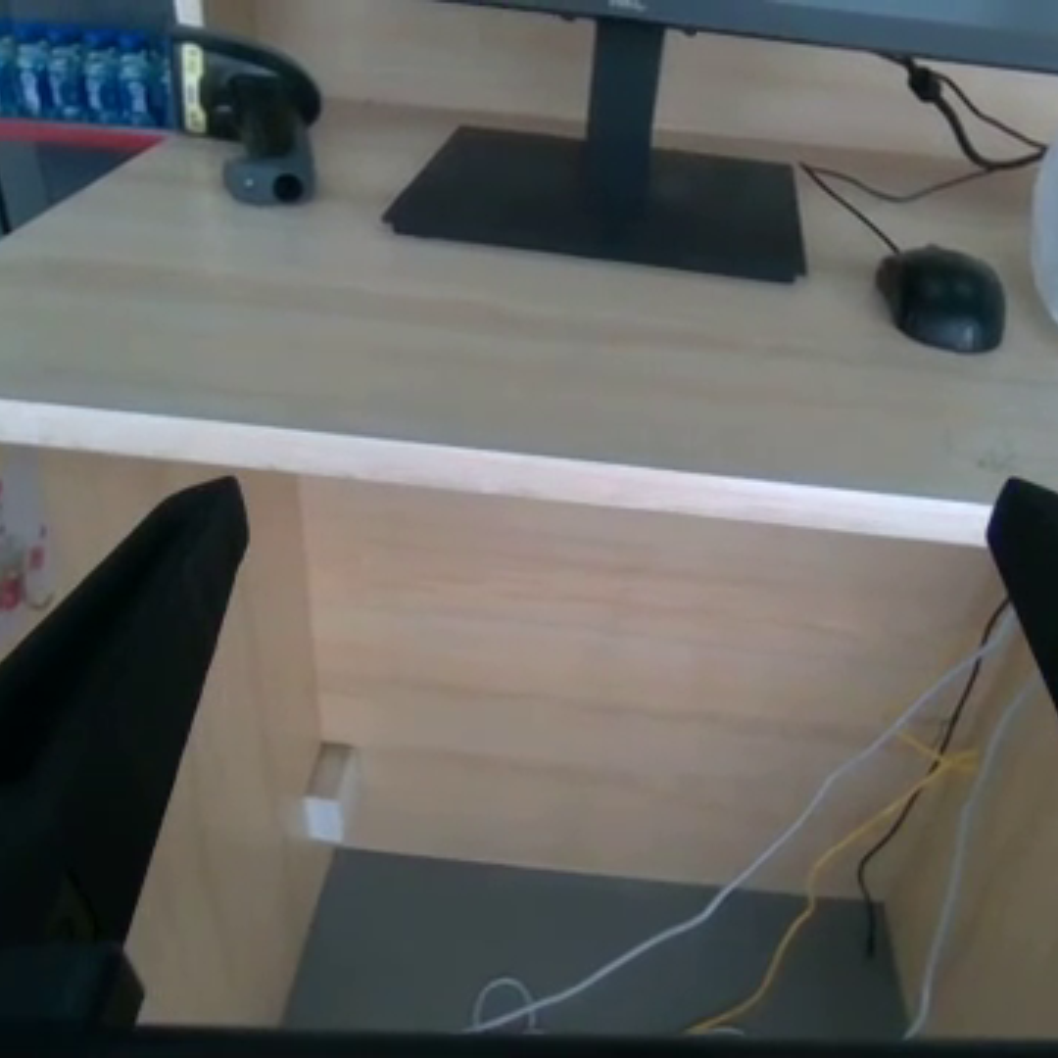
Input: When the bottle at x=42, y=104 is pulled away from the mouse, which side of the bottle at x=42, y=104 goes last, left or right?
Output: right
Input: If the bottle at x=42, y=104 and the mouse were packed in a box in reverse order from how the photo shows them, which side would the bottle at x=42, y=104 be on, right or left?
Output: right
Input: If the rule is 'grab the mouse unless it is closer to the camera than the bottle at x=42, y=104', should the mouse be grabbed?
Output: no
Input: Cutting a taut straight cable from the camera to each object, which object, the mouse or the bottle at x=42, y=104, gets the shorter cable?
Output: the mouse
